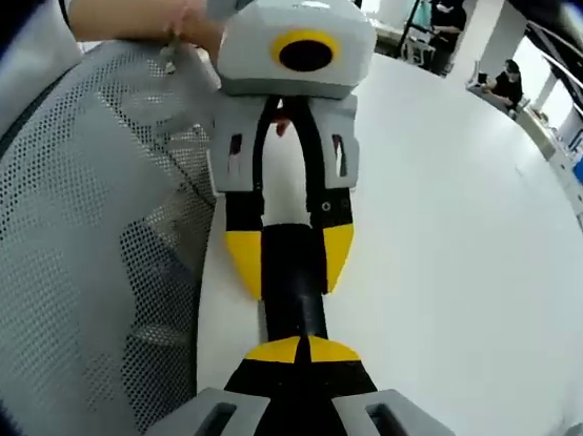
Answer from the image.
Operator: Range to the spot at pixel (393, 364)?
(A) 12.1cm
(B) 23.7cm
Robot: (A) 12.1cm
Operator: How far is the spot at pixel (237, 345) away from the spot at pixel (478, 251)?
(A) 38.0cm
(B) 24.6cm
(C) 16.0cm
(D) 10.4cm
Robot: (B) 24.6cm
Operator: Give me the depth of the spot at pixel (431, 190).
(A) 12.0cm
(B) 37.5cm
(C) 66.4cm
(D) 21.2cm
Robot: (D) 21.2cm
